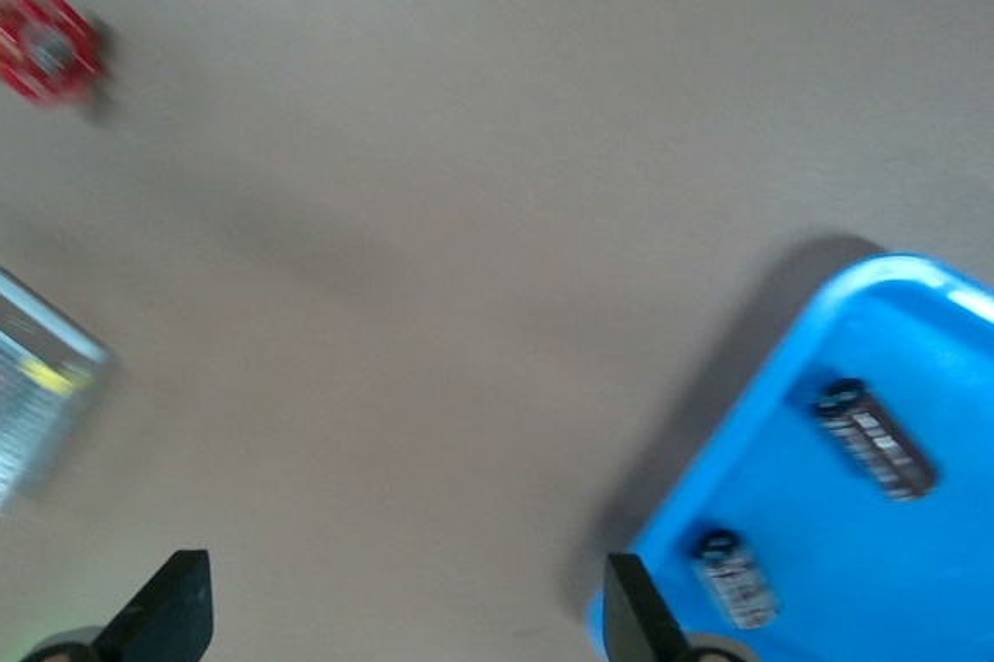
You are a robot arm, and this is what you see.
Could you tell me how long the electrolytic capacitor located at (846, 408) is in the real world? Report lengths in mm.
67 mm

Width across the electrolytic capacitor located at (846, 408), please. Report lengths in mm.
24 mm

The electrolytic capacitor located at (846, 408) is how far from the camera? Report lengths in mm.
320 mm

